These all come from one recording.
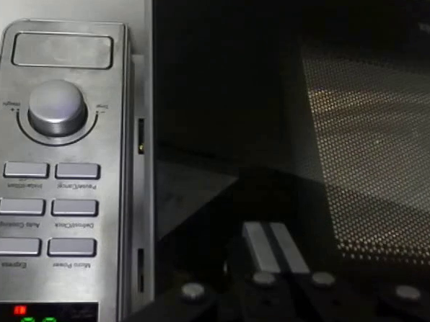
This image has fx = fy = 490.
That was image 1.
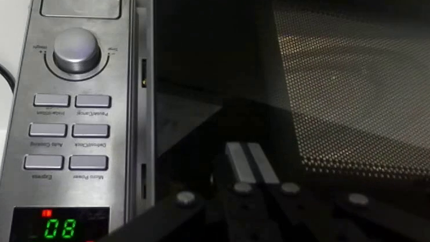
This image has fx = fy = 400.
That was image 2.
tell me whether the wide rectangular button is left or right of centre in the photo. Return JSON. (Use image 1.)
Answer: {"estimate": "left"}
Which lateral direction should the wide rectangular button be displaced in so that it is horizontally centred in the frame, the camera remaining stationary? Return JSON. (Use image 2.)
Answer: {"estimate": "right"}
